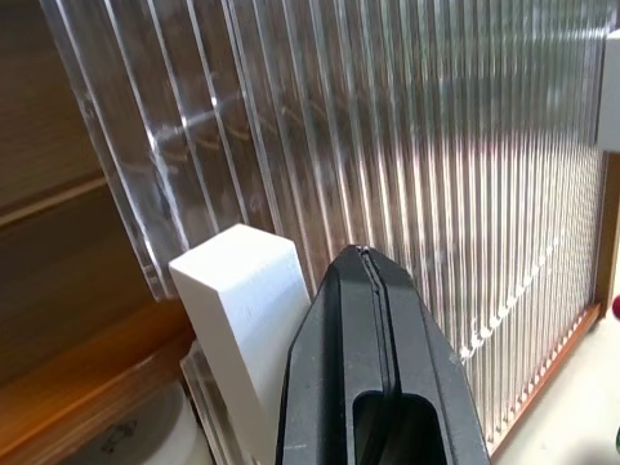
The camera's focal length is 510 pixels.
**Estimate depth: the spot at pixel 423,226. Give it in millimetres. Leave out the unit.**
152

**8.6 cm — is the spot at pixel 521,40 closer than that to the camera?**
No.

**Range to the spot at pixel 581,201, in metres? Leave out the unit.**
0.231

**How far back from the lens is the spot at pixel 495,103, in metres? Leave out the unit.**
0.165

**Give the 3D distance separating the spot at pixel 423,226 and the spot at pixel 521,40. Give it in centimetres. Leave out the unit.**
7.4

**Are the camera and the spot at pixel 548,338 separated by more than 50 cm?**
No.

